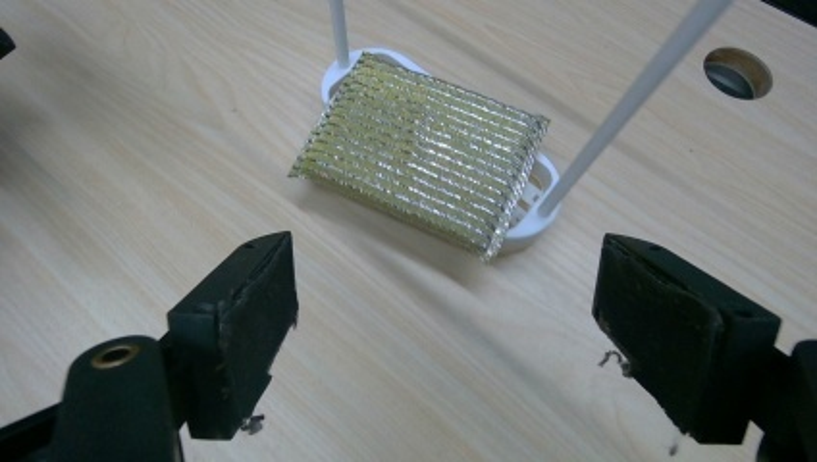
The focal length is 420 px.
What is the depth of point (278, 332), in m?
0.08
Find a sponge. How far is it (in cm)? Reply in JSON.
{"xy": [424, 149], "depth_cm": 23.2}
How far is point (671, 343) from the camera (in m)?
0.07
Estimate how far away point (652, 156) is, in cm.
28.1
